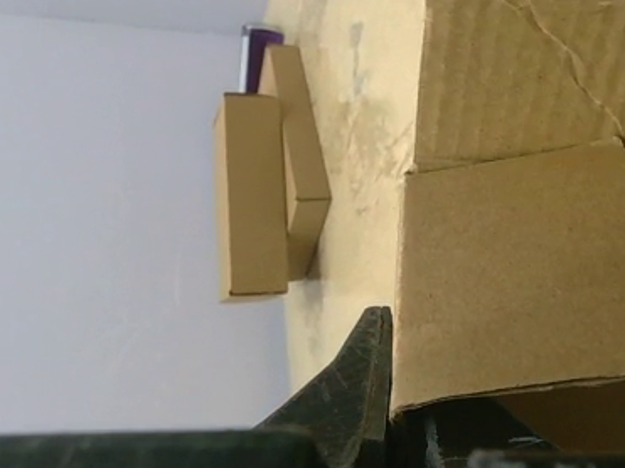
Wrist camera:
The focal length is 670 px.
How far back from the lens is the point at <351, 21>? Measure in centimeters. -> 51.1 centimeters.
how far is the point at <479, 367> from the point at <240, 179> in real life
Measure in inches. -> 20.6 inches.
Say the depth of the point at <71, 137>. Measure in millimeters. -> 827 millimeters.
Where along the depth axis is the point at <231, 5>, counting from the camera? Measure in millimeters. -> 859 millimeters.
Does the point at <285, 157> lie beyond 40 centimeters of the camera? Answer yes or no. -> Yes.
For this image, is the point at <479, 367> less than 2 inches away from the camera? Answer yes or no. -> No.
